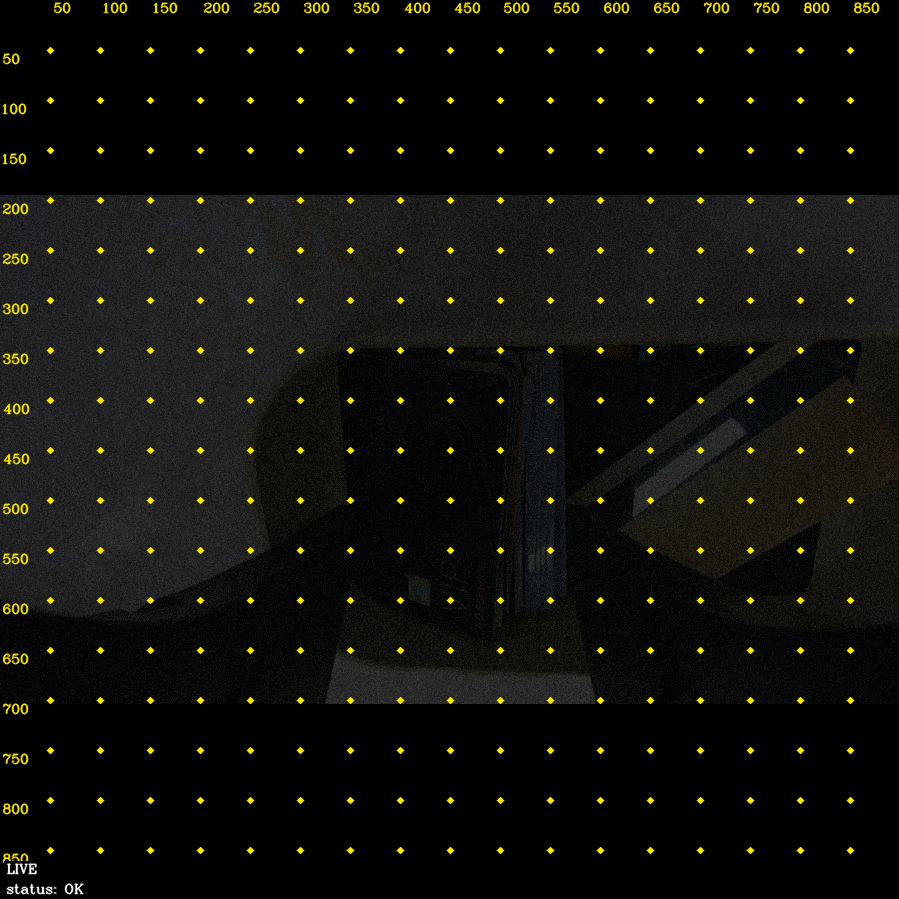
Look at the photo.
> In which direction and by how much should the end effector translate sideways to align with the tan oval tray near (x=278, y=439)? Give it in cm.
left: 5.1
